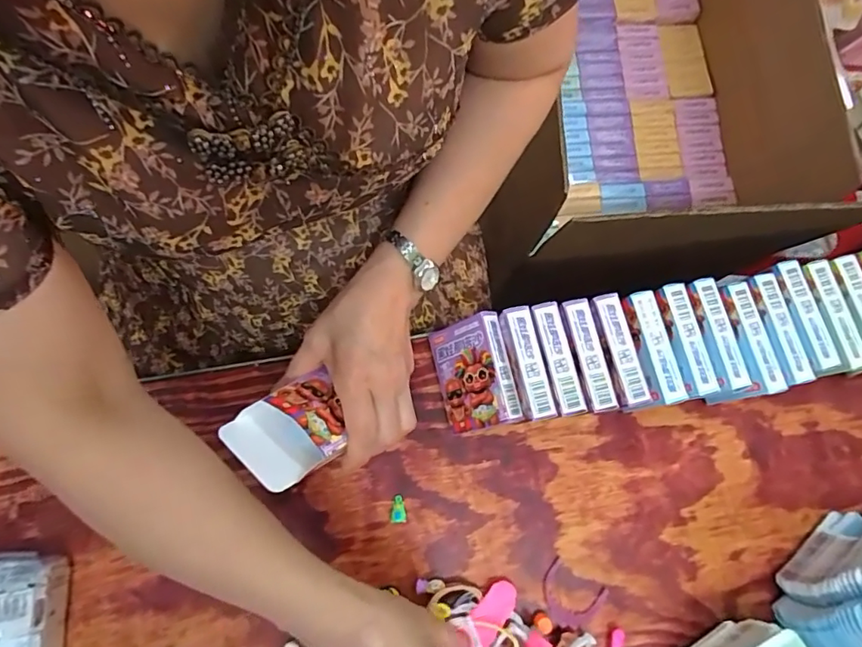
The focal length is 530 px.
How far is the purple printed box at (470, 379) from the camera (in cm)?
45.1
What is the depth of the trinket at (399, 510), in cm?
45.7
